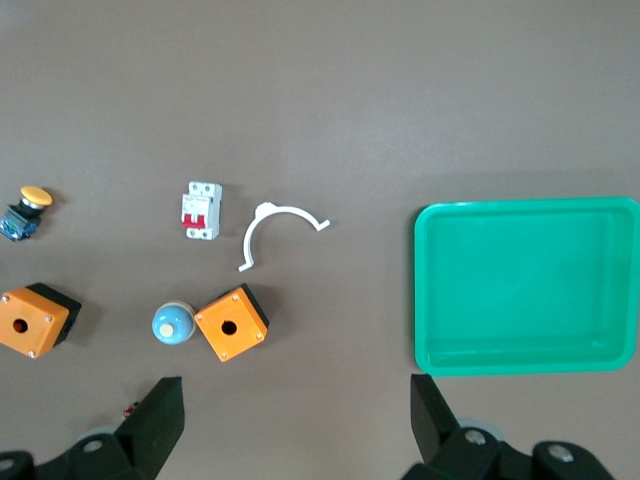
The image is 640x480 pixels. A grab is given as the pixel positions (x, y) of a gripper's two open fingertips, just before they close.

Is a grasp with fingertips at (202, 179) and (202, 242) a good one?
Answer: Yes

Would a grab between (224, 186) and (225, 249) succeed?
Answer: No

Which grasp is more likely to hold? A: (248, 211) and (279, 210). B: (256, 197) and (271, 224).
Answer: B

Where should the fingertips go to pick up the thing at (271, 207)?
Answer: [[255, 200], [268, 224]]

